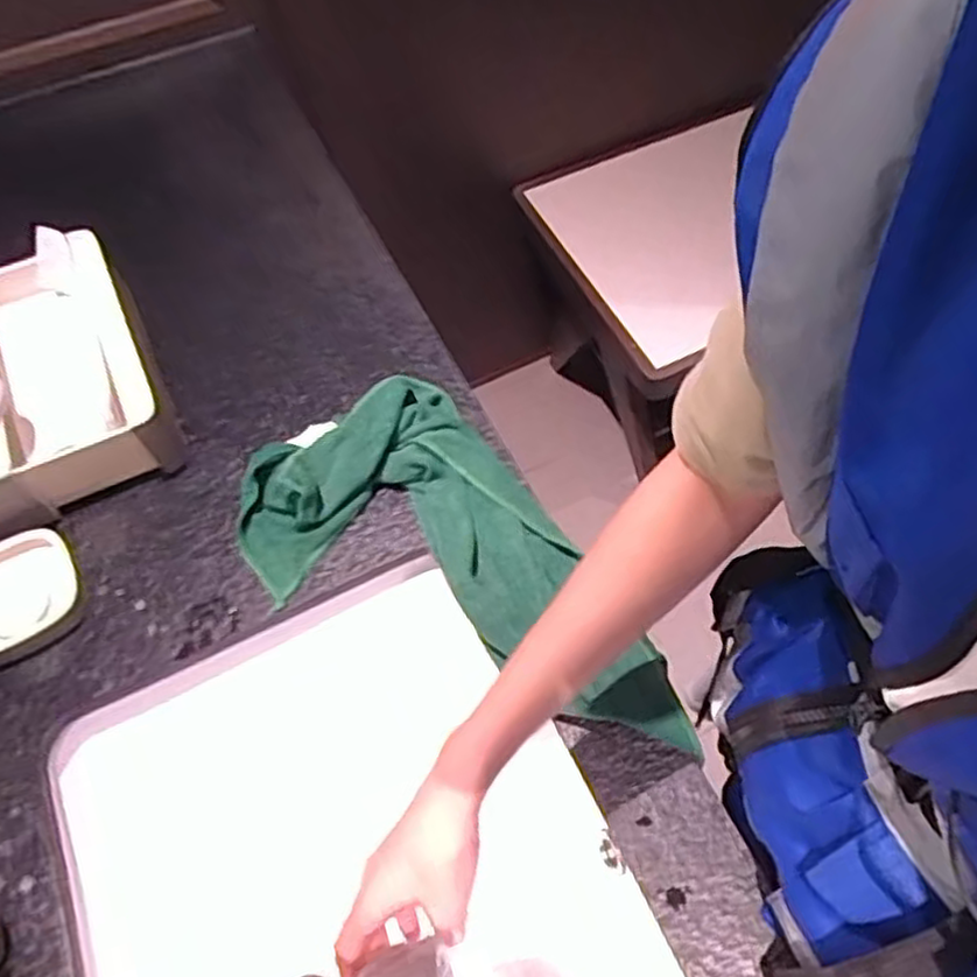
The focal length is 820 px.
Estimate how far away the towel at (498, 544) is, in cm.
58.3
